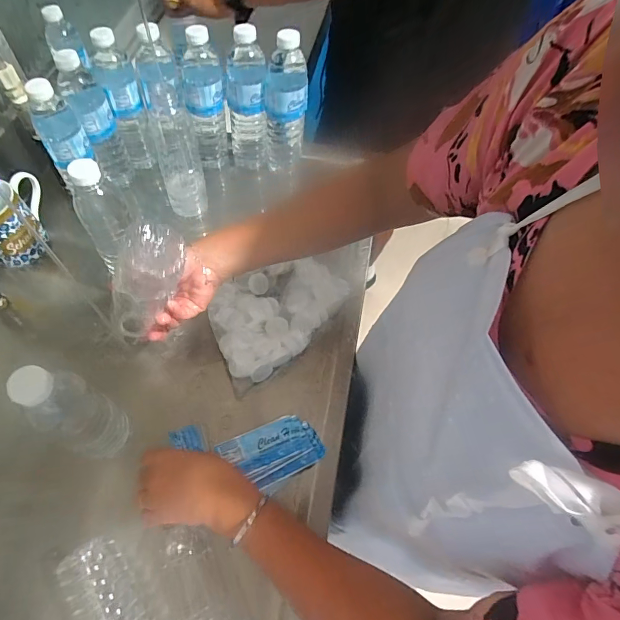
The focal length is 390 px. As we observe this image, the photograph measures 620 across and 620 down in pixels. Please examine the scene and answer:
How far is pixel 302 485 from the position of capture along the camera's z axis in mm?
455

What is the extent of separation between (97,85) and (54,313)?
1.159 ft

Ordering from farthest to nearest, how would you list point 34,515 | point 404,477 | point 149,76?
point 149,76 > point 34,515 > point 404,477

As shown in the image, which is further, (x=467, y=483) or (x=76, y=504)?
(x=76, y=504)

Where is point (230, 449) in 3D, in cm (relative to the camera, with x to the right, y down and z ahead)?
(-10.1, 17.5, 46.5)

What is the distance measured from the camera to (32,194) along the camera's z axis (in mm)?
573

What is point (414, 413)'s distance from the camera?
0.991ft

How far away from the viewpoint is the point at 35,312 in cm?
59.0

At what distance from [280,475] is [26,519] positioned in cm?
29.7

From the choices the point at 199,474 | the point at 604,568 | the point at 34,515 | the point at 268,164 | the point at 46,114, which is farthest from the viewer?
the point at 268,164

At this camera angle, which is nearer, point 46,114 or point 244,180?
point 46,114

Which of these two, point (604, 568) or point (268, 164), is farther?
point (268, 164)

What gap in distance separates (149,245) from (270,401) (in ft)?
0.854

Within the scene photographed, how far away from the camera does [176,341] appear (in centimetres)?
53.4

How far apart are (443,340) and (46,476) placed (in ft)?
1.564

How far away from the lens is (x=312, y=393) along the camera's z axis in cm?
50.9

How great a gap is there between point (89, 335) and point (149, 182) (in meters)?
0.299

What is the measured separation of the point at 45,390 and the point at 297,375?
306 millimetres

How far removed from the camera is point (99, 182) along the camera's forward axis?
41.3 centimetres

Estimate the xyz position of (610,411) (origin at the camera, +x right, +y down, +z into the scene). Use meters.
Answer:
(0.132, 0.047, 0.189)

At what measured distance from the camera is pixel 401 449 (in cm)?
31.6

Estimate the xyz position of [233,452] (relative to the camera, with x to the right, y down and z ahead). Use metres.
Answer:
(-0.097, 0.178, 0.464)

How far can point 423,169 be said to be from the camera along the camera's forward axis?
35.2 centimetres
